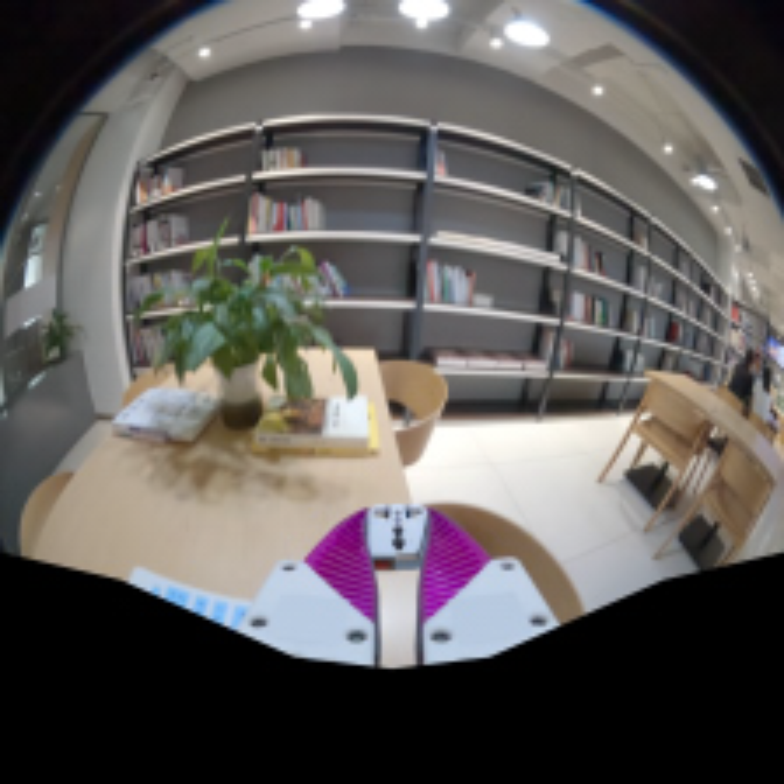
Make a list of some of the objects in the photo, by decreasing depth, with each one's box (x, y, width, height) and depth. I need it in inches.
1. bookshelf: [122, 116, 610, 300], 72.6 in
2. wooden chair: [378, 360, 70, 106], 39.9 in
3. wooden chair: [122, 364, 53, 46], 30.7 in
4. wooden chair: [427, 500, 157, 123], 16.9 in

